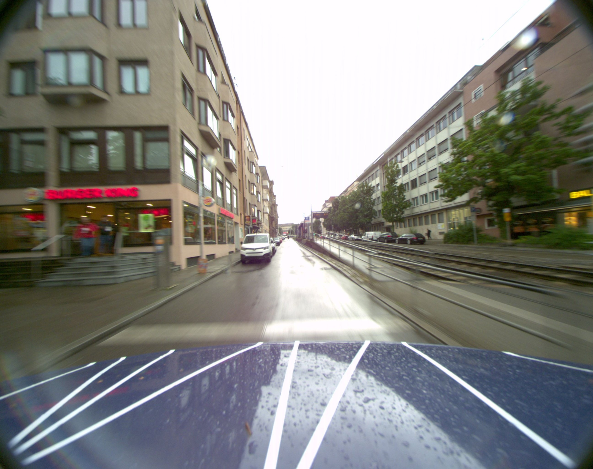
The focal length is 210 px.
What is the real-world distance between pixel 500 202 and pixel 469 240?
4342 millimetres

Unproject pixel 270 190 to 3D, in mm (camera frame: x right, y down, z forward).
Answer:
(-8657, -15038, 67157)

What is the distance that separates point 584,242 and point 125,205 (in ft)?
84.6

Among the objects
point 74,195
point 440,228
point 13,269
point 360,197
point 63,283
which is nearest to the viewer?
point 63,283

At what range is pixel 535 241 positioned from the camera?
14.7 metres

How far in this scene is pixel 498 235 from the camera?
21.6 meters

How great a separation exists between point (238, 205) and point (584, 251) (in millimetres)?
25470

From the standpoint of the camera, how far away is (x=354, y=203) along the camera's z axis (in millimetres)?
47548

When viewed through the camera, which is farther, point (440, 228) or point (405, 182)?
point (405, 182)

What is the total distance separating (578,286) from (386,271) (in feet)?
16.5

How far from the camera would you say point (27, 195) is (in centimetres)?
929

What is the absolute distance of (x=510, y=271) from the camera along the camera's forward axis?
879 cm

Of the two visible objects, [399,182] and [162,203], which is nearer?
[162,203]

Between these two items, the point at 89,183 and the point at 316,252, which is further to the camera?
the point at 316,252

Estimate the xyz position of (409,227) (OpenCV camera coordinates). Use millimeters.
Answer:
(20112, -1566, 37343)

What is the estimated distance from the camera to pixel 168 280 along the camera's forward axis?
6.14 metres

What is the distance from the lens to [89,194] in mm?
9457

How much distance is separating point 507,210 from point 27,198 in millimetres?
28941

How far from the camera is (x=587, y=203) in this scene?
14083mm

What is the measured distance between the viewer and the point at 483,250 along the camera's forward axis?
1661cm

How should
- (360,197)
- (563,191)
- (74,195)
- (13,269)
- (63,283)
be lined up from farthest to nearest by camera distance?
(360,197) > (563,191) > (74,195) > (13,269) > (63,283)

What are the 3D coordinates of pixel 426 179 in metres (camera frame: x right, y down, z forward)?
(19.66, -8.76, 31.85)

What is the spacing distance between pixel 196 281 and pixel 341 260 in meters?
6.89
